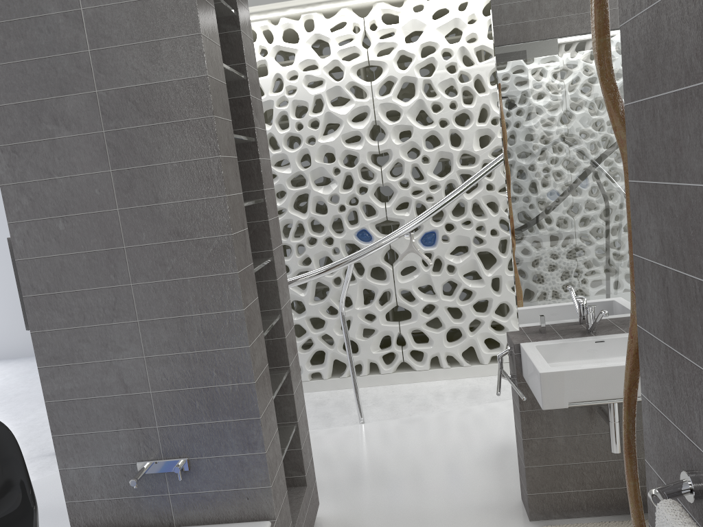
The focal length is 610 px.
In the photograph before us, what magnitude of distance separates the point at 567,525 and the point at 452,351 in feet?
8.10

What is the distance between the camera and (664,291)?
99cm

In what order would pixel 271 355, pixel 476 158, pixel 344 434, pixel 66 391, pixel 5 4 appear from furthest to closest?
1. pixel 476 158
2. pixel 344 434
3. pixel 271 355
4. pixel 66 391
5. pixel 5 4

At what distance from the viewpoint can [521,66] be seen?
2607mm

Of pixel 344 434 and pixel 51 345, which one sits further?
pixel 344 434

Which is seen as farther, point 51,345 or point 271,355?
point 271,355

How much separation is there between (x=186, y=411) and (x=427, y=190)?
3.20 m

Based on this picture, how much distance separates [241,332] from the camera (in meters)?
2.14

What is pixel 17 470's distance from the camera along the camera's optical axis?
258cm

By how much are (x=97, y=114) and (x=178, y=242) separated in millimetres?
508

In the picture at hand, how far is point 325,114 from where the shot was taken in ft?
16.1

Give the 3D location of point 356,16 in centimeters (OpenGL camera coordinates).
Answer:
(4, 195, -480)

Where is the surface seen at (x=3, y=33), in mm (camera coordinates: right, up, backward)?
(-1169, 774, -2046)

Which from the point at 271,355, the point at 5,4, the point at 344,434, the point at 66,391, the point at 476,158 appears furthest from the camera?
the point at 476,158

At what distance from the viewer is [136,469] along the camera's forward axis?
226cm

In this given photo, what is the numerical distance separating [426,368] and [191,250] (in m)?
3.42

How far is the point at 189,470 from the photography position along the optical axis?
2.23 metres

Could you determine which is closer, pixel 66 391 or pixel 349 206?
pixel 66 391

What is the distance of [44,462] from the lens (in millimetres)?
4521

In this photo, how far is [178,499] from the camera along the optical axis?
7.43ft

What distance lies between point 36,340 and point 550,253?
2.12 meters

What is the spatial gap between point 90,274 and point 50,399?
0.50 meters

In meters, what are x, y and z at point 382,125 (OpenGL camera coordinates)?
(0.25, 1.11, -4.90)
